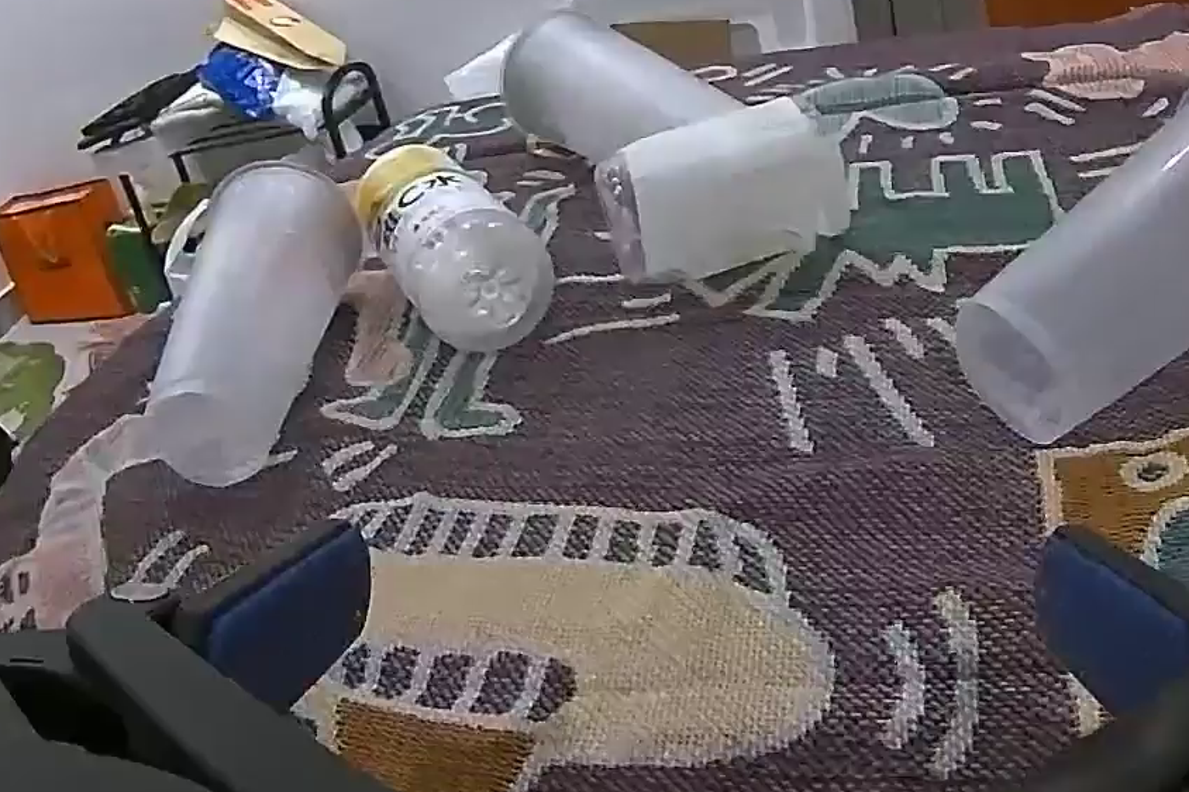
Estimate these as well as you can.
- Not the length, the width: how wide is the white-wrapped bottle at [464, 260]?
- 57 millimeters.
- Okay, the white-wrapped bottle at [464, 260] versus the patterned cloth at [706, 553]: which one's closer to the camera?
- The patterned cloth.
